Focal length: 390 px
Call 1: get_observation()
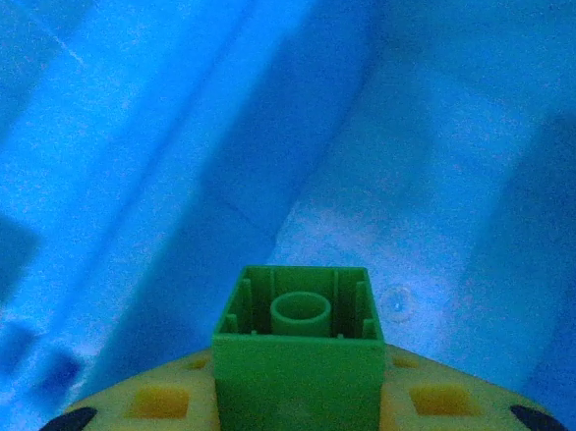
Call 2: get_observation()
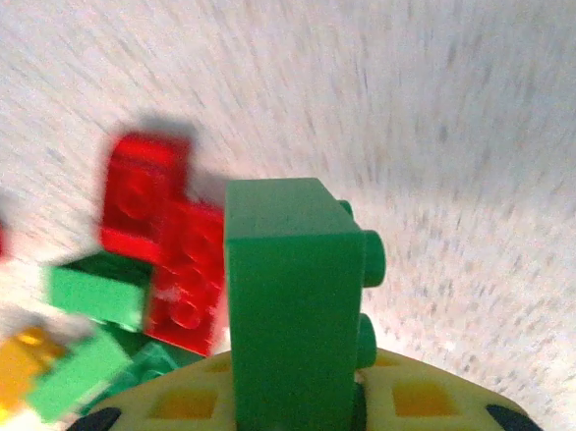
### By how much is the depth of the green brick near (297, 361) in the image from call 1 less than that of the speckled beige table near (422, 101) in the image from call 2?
3.7 inches.

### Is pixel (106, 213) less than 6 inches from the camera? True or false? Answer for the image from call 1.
True.

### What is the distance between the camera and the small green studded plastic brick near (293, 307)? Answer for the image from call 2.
2.2 inches.

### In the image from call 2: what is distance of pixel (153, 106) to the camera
7.3 inches.

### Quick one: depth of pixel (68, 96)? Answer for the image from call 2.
7.6 inches.

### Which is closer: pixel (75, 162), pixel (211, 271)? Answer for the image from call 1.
Pixel (211, 271).

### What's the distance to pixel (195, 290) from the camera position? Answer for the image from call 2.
6.7 inches.

